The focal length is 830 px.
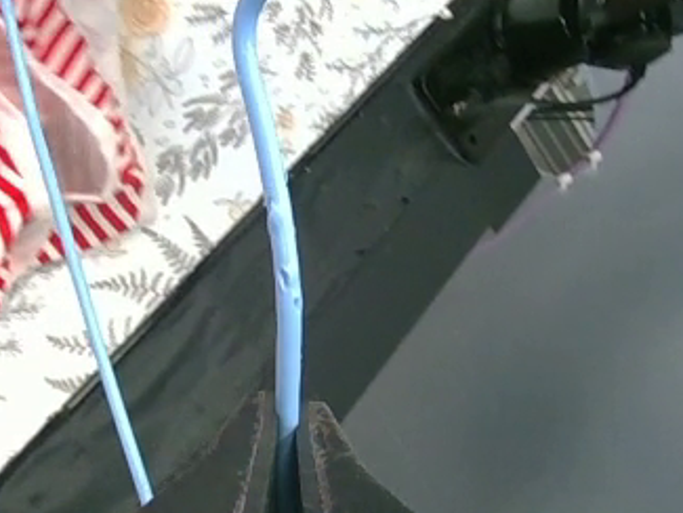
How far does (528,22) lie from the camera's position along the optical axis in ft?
1.77

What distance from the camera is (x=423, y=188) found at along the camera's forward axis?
0.53 meters

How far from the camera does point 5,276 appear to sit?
0.32m

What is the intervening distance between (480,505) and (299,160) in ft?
0.82

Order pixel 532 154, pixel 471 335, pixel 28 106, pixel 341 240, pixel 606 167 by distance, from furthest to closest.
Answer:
pixel 606 167, pixel 532 154, pixel 471 335, pixel 341 240, pixel 28 106

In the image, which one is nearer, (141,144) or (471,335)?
(141,144)

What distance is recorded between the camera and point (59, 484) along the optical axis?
376 millimetres

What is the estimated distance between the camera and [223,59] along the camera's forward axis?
454 mm

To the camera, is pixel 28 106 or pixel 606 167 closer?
pixel 28 106

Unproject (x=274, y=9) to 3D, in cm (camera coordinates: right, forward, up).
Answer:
(-3.9, 47.7, 14.0)

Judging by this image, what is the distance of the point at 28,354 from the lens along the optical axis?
37.5 cm

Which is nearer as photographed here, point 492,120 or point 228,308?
point 228,308

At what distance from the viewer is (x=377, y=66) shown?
51.7 centimetres

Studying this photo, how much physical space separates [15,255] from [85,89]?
0.09 m

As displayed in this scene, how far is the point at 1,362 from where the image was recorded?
1.204 ft

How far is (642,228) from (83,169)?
1.487ft

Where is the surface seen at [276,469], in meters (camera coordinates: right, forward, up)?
(-0.010, 0.118, -0.031)

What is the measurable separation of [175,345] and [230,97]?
13.9cm

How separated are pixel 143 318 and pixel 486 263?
0.24 metres

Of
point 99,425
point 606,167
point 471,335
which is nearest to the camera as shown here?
point 99,425

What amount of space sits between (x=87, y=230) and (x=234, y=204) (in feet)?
0.29

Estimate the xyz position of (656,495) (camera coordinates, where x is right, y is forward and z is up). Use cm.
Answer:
(24.2, 63.5, -18.4)

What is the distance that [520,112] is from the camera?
583 mm
